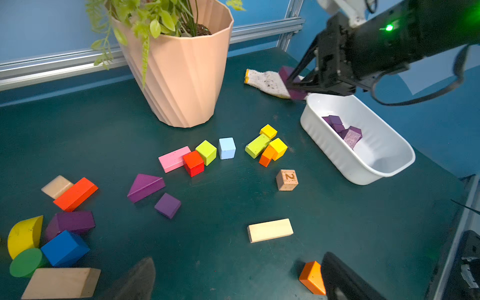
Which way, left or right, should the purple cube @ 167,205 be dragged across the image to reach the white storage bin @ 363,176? right
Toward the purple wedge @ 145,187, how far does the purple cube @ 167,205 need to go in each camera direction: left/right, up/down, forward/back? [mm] left by 36 millimetres, up by 28 millimetres and back by 1 millimetre
